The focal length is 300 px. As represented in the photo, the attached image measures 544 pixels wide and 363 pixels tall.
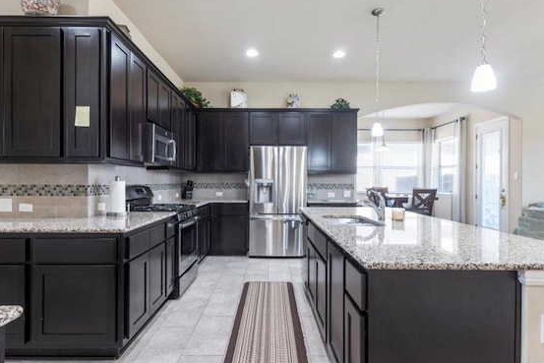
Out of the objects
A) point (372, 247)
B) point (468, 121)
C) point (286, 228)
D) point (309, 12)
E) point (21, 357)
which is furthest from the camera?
point (468, 121)

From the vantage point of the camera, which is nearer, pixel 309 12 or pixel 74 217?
pixel 74 217

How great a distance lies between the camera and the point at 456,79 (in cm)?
525

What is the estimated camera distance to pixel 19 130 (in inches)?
88.6

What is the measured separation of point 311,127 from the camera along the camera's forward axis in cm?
501

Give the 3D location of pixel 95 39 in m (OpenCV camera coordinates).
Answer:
(-1.34, -1.08, 2.27)

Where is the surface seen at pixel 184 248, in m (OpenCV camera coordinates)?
(-0.96, 0.73, 3.28)

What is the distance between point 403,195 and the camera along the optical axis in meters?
7.92

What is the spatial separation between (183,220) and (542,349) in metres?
2.85

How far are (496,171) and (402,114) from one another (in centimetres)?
257

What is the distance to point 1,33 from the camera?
7.29 ft

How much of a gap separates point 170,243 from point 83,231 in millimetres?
1003

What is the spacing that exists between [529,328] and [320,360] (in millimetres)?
1262

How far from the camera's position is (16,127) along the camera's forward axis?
2.25 metres

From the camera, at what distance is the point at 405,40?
12.5ft

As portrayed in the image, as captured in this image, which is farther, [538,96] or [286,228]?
[538,96]

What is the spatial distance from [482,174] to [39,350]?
25.6 feet

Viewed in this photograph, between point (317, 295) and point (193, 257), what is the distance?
1.80m

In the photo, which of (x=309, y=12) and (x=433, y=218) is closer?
(x=433, y=218)

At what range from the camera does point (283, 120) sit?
5.00 m

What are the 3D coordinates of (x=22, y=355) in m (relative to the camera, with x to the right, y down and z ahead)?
(-1.69, 1.18, 2.01)

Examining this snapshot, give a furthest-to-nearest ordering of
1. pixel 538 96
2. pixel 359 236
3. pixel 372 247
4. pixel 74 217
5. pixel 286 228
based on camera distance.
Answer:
pixel 538 96, pixel 286 228, pixel 74 217, pixel 359 236, pixel 372 247

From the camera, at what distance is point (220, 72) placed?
16.0 ft
